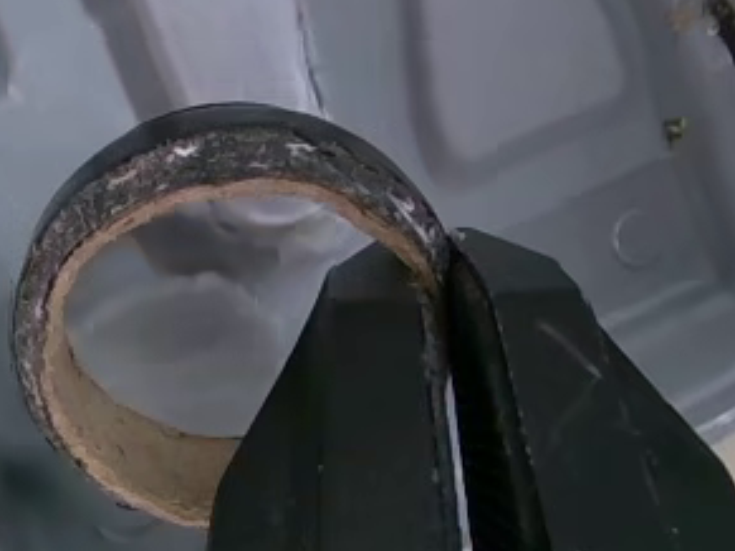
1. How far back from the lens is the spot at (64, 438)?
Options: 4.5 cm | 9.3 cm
9.3 cm
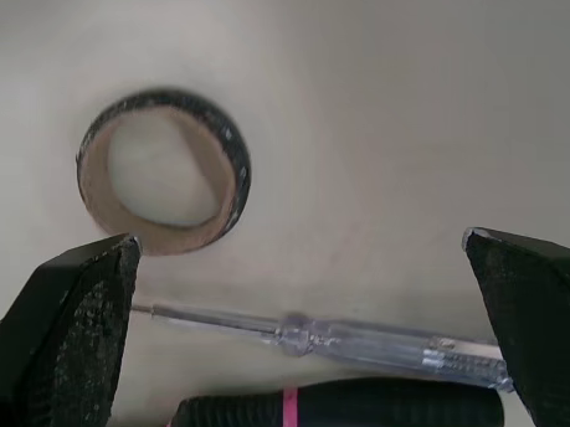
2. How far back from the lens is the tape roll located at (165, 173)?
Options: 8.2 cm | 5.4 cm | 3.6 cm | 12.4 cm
12.4 cm
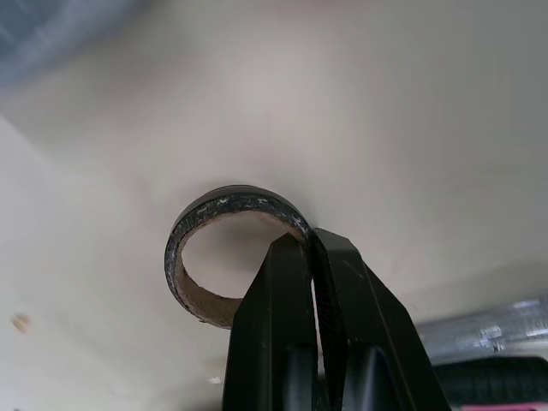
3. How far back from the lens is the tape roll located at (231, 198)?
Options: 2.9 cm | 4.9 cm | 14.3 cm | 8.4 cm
8.4 cm
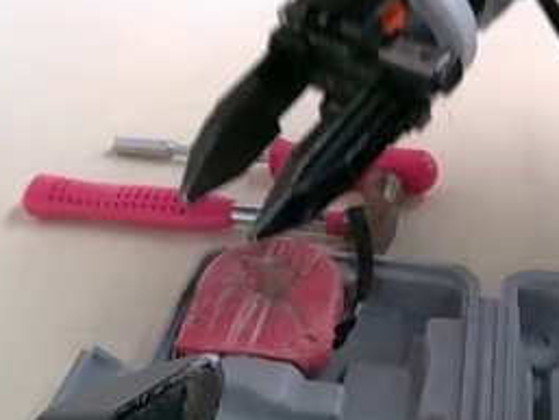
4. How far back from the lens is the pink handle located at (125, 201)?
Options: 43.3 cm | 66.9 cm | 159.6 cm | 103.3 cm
43.3 cm
